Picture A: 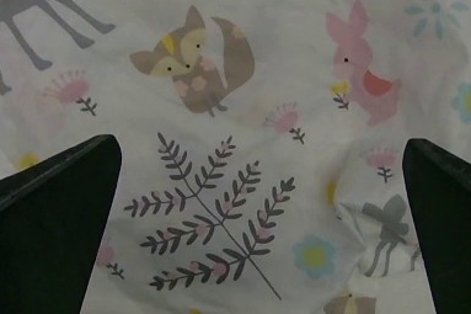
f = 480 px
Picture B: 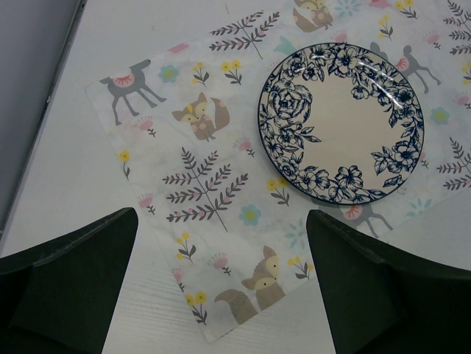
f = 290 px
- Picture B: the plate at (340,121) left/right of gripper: Right
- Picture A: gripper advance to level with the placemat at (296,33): 14 cm
